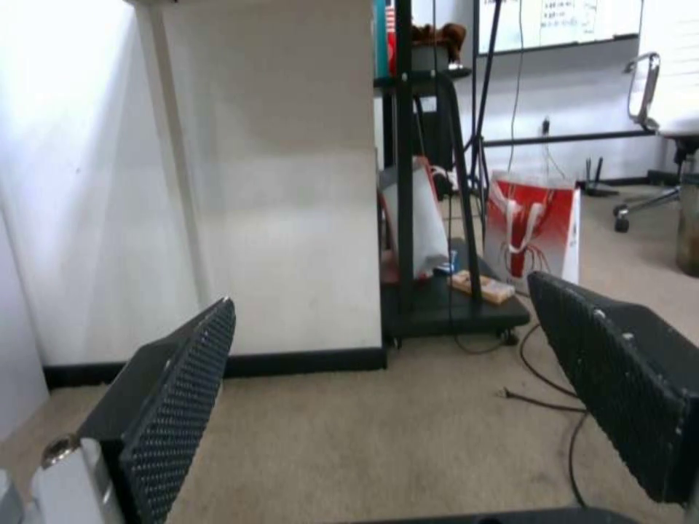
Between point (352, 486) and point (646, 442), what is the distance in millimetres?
642

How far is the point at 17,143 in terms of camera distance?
81.4 cm

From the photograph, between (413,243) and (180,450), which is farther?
(413,243)

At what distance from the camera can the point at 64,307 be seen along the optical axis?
91.1 centimetres

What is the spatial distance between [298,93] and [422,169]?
44.6 cm

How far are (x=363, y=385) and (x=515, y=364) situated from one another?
0.403m

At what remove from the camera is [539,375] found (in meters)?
0.884

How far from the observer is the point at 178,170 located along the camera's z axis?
80.0 centimetres

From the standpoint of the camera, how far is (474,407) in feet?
2.647

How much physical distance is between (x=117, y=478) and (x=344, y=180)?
794 mm

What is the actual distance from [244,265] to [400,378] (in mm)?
449

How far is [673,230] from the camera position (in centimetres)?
183.2

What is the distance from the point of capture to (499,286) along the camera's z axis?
1.079 meters

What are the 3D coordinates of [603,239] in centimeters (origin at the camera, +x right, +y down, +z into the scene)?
(129.1, -11.1, 179.9)

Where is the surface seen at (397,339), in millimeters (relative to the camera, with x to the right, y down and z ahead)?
(137, 156, 1034)

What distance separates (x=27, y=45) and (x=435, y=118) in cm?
242.7

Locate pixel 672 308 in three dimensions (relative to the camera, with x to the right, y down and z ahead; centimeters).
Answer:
(104.2, 9.9, 114.1)

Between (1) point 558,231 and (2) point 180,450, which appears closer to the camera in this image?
(2) point 180,450

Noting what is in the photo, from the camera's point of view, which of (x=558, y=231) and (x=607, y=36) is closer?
(x=558, y=231)

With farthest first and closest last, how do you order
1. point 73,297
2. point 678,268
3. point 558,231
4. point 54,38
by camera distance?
point 678,268 > point 558,231 > point 73,297 > point 54,38

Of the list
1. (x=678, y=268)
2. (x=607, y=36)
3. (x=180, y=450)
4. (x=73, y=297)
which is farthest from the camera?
(x=607, y=36)

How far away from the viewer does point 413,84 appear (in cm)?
90.6

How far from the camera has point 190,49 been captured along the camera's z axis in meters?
0.769
